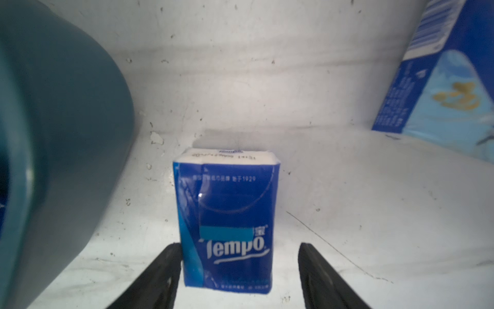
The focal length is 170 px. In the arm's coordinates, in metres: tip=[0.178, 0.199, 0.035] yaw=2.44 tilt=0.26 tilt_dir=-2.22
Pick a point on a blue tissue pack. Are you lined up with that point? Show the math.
Blue tissue pack: pixel (227, 219)
Spot straight below the gripper: (242, 253)
Offset right in the picture ≈ -0.007 m
Offset up in the picture ≈ 0.023 m
Picture right, in the arm's axes = (cos(yaw), sin(yaw)) = (cos(2.44), sin(2.44)) = (-0.764, 0.645)
Picture up, in the arm's axes = (-sin(yaw), cos(yaw)) = (-0.645, -0.764)
Move = offset right × picture right + offset up × picture up = -0.007 × (-0.764, 0.645) + 0.023 × (-0.645, -0.764) = (-0.009, -0.022) m
Target = tip + move = (0.178, 0.199) + (-0.009, -0.022) = (0.169, 0.177) m
Distance to move = √((-0.009)² + (-0.022)²) = 0.024 m
Lined up (within 0.02 m)? 0.024 ≥ 0.02, so no
